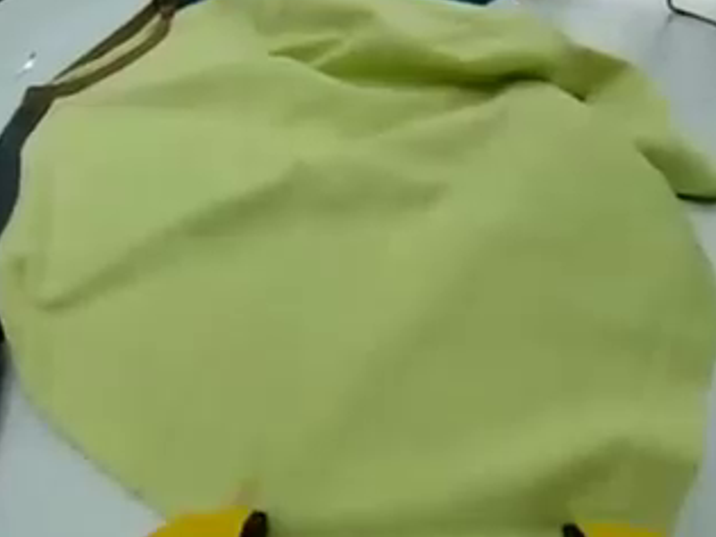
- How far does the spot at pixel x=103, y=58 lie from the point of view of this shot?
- 30.5 cm
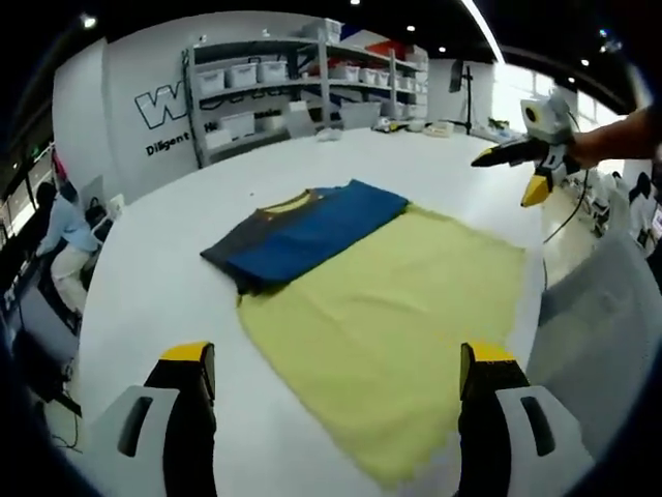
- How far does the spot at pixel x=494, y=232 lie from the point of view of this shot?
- 32.2 cm
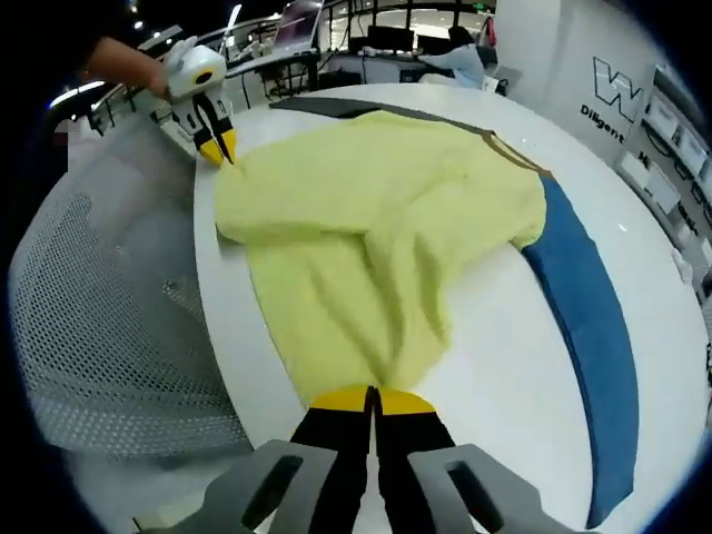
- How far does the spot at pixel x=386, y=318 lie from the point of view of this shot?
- 14.2 cm
